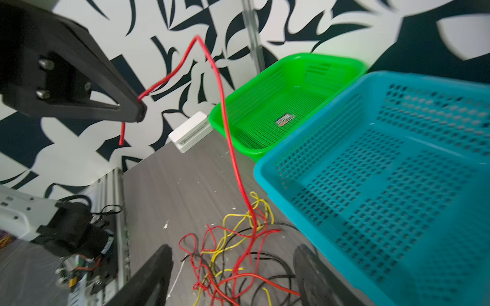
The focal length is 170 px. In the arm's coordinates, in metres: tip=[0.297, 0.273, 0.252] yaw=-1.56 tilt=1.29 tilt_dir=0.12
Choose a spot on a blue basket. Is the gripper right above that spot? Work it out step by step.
Blue basket: at (397, 185)
Where the gripper would land: below the picture
Offset right in the picture ~ 0.219 m
Offset up in the picture ~ 0.153 m
Picture right, in the arm's axes = (cos(yaw), sin(yaw)) = (cos(-1.56), sin(-1.56)) = (0.011, -1.000)
Picture up, in the arm's axes = (-sin(yaw), cos(yaw)) = (1.000, 0.011)
Move = offset right * picture right + offset up * picture up = 0.219 * (0.011, -1.000) + 0.153 * (1.000, 0.011) = (0.155, -0.217) m
New position = tip + move = (0.297, 0.273) + (0.155, -0.217) = (0.452, 0.056) m
Distance to move = sqrt(0.155**2 + (-0.217)**2) = 0.267 m
Lined up (within 0.02 m)? 0.267 >= 0.02, so no
